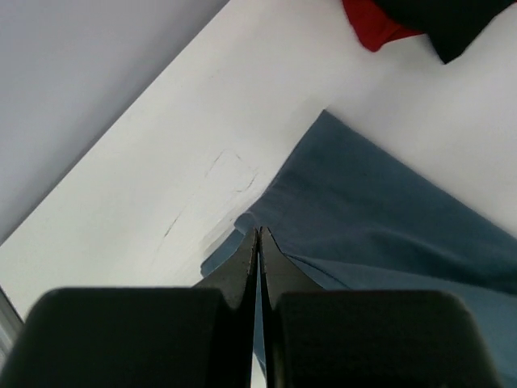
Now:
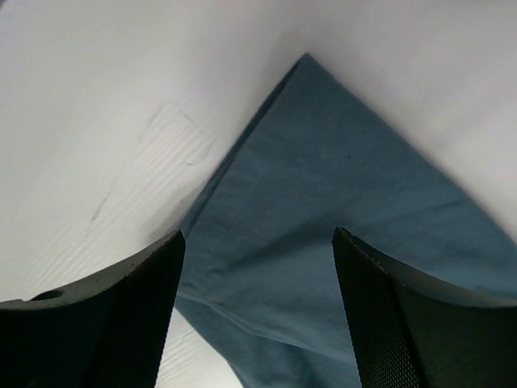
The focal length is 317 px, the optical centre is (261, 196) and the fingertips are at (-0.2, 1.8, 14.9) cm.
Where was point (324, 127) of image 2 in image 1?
[341, 157]
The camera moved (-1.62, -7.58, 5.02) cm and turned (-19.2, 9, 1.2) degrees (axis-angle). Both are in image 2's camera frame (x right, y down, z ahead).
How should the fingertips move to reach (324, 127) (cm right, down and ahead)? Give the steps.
In image 1: (341, 157)
Lens distortion: small
With the camera's turn undone = (341, 157) rotated by (19.2, -9, -1.2) degrees = (293, 41)
Parallax in y = 41 − 127 = -86 px
Pixels from centre = 41 − 196 = -155 px
Depth = (focal length × move down − pixels from centre × move ahead) ÷ parallax = (317 × (-7.58) − (-155) × 5.02) ÷ (-86) = (-2402.86 − (-778.1)) ÷ (-86) = -1624.76 ÷ (-86) = 18.9 cm
Right of the camera = (x − centre x) × depth ÷ focal length = (324 − 261) × 18.9 ÷ 317 = 3.8 cm
Down from the camera = (y − centre y) × depth ÷ focal length = (127 − 196) × 18.9 ÷ 317 = -4.1 cm
Offset = (right, down, depth) − fingertips = (3.8, -4.1, 18.9) − (-0.2, 1.8, 14.9) = (4.0, -5.9, 4.0) cm
Between the fingers? no
